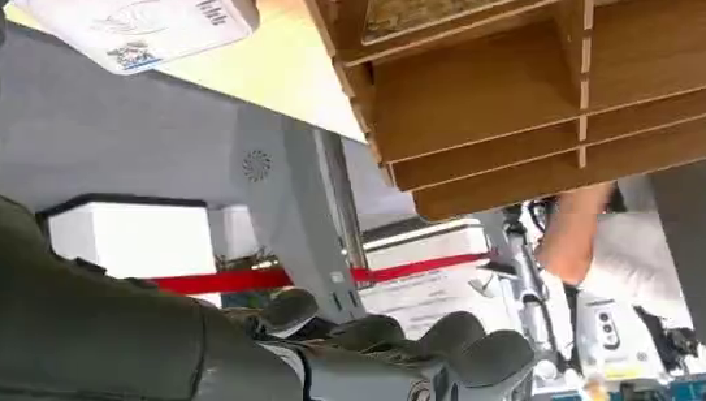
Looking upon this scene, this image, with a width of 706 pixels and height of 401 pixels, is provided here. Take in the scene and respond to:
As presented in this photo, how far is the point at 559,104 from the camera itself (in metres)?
0.27

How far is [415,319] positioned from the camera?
877.5 centimetres

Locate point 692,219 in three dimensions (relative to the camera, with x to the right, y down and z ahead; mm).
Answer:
(226, 13, 364)

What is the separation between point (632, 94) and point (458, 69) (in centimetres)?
8.6

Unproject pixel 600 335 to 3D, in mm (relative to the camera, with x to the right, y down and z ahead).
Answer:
(924, 503, 2076)

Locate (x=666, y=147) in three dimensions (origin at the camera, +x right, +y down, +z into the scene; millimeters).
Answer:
(173, -29, 300)

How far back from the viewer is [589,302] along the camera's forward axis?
82.14 inches

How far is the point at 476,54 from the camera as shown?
0.29 metres

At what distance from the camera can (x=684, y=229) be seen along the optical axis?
0.36 metres

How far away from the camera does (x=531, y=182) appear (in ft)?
1.05

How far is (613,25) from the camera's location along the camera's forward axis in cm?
27.7

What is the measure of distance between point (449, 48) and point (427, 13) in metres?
0.14

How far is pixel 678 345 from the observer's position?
204.2cm

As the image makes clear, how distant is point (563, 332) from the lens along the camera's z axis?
2375 millimetres

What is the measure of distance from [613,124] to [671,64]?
4.0 centimetres
